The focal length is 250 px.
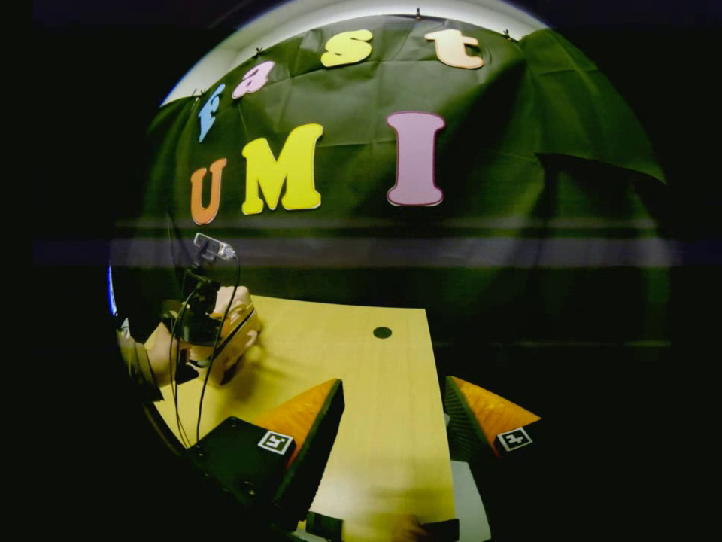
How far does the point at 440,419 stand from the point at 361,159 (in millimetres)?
801

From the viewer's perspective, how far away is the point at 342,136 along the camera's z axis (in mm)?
673

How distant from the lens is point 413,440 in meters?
0.354

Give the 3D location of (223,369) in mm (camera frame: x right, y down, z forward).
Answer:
(-358, 265, 507)

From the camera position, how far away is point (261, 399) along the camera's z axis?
1.507 feet

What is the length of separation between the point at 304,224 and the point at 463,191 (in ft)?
1.718

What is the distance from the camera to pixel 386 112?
2.042 feet

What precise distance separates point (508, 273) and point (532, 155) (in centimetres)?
49.5

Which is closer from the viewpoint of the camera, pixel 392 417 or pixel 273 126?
pixel 392 417

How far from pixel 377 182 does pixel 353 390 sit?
2.124 ft

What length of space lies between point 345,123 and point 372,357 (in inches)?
31.13

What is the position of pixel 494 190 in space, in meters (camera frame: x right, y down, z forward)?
(0.416, -0.308, 0.674)

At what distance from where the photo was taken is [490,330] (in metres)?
0.846

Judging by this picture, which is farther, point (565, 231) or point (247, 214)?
point (247, 214)

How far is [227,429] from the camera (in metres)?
0.070

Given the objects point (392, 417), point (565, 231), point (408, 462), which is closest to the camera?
point (408, 462)

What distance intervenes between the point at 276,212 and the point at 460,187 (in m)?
0.613

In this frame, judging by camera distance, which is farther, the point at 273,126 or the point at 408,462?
the point at 273,126

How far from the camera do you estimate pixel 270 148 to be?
0.728m

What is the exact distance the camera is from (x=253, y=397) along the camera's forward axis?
0.461 metres

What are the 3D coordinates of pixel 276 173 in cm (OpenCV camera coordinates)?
(-29.5, -38.0, 75.2)

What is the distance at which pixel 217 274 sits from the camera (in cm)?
95.8

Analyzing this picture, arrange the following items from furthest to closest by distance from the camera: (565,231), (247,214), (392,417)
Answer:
(247,214), (565,231), (392,417)
